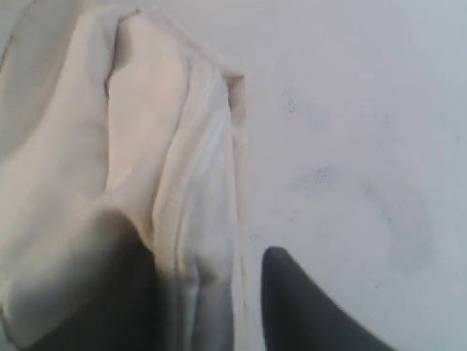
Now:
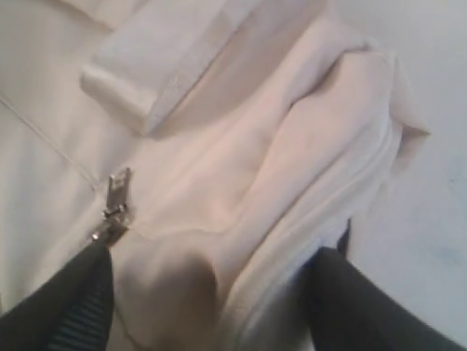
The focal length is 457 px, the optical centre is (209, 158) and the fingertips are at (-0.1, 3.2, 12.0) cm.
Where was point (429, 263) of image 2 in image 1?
[314, 191]
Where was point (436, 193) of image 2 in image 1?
[284, 128]
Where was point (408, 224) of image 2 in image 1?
[279, 168]
